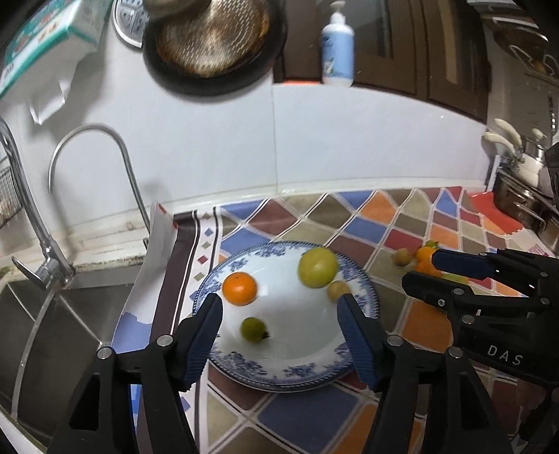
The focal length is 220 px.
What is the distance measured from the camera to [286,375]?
0.171 meters

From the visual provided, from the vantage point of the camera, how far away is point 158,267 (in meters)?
0.299

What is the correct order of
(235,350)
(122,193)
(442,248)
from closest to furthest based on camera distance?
1. (235,350)
2. (442,248)
3. (122,193)

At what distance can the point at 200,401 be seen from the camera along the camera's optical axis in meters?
0.153

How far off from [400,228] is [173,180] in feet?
1.430

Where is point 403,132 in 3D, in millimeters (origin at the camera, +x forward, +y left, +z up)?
(397, -267, 207)

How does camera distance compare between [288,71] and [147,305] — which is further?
[288,71]

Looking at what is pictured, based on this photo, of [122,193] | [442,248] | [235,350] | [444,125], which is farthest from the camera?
[444,125]

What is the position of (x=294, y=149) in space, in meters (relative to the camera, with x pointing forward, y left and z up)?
(0.386, -0.027, 0.140)

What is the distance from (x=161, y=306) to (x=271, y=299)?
0.151 meters

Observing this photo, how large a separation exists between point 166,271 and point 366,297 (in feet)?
0.949

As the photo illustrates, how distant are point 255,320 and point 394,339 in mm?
164

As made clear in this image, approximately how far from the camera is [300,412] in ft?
0.478

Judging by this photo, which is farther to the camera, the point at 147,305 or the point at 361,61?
the point at 361,61

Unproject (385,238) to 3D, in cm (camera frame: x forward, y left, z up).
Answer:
(36.0, -18.5, -1.8)

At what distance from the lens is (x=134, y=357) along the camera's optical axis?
0.063 m

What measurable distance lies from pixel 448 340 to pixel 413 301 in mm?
75

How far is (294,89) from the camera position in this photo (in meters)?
0.326

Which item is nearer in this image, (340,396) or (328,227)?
(340,396)

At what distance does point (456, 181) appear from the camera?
0.486 metres

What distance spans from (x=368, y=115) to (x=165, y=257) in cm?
44.5

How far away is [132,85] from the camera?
0.258 m

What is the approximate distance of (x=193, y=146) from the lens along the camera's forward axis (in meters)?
0.347
